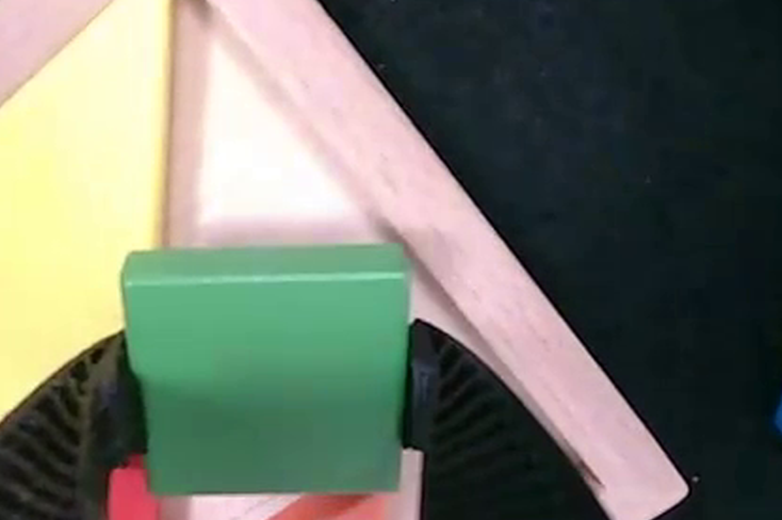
(1) If you flipped this picture across its horizontal axis, on which side of the yellow triangle would the green square be: left or right?
Solution: Right
(2) Suppose the lens faces south horizontally: is the yellow triangle more to the east or west of the image centre?
Solution: East
(3) Moving the green square which way, right or left, would make it less off-centre in the picture?
Solution: Right
